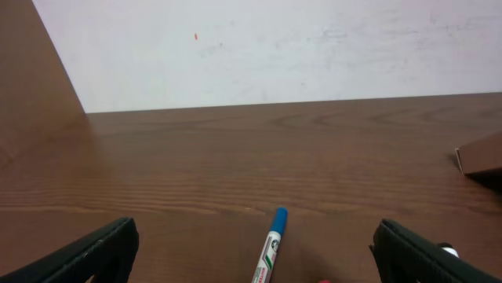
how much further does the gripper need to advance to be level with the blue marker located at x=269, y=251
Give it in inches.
4
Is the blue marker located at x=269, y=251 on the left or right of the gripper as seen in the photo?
right
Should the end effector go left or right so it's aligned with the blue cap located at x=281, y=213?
right
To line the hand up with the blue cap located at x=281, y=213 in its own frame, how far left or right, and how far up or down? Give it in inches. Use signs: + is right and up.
(1, -5)
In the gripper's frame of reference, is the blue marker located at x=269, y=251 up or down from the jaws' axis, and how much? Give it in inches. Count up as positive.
-6
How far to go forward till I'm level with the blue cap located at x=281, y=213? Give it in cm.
17
